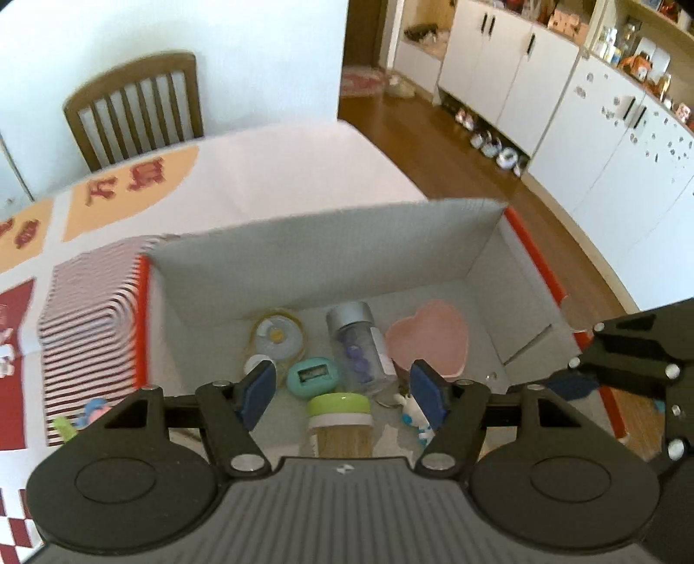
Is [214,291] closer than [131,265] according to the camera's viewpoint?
Yes

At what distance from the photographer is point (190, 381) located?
0.733 ft

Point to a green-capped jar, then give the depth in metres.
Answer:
(341, 423), 0.196 metres

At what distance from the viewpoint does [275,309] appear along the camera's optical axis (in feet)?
0.891

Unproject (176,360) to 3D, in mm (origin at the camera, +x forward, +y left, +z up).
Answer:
(203, 117, -50)

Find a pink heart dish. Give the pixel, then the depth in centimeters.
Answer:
(430, 343), 25.8 centimeters

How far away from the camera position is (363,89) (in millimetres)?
2199

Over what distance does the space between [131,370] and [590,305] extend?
5.765ft

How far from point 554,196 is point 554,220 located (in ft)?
0.464

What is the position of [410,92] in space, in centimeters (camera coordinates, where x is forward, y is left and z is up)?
(222.1, -53.8, 157.7)

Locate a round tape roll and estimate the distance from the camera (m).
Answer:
[278, 336], 0.256 m

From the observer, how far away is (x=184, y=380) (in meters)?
0.211

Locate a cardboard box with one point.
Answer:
[330, 256]

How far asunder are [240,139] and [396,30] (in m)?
2.678

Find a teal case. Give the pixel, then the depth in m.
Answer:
(312, 375), 0.238 m

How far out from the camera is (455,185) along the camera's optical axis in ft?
5.440

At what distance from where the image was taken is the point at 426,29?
2005 millimetres

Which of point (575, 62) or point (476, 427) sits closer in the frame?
point (476, 427)

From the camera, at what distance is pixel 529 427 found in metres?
0.068

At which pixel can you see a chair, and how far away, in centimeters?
(149, 63), 67.5 centimeters

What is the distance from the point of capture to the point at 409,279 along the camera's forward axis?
0.968ft

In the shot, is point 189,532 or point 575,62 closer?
point 189,532

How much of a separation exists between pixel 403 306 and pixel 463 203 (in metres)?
0.112
